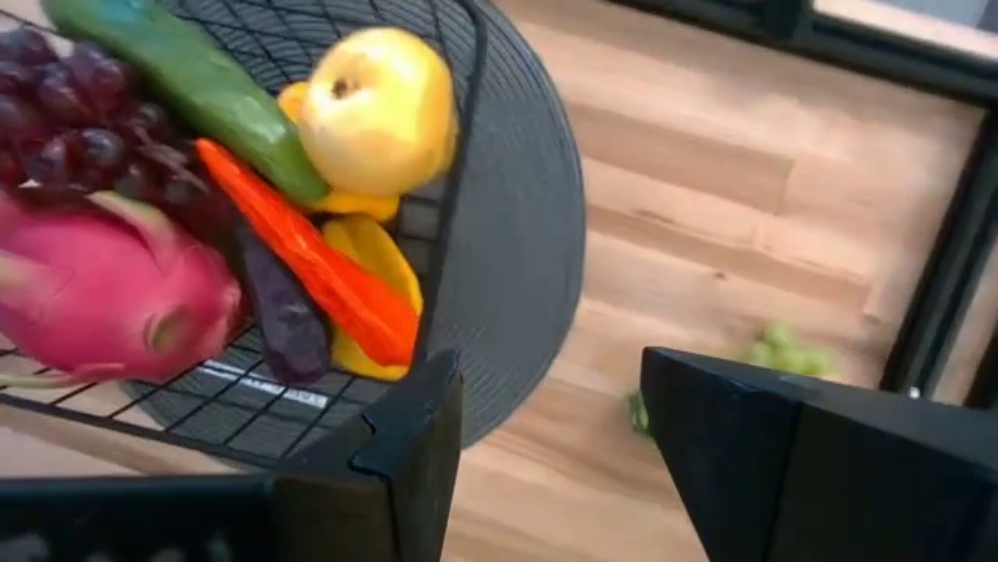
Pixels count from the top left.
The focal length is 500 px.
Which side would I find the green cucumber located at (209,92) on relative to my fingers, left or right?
left

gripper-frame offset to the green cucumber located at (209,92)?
left by 15.4 centimeters; up by 5.7 centimeters; forward by 15.8 centimeters

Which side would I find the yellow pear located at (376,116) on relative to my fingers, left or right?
left

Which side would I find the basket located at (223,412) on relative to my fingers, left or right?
left

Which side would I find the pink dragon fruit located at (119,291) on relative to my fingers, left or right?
left

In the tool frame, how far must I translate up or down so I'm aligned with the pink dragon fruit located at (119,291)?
down by 2.7 centimeters

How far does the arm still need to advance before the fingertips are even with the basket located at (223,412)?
~21.3 centimeters

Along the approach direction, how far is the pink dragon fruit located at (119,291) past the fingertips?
~11.5 centimeters

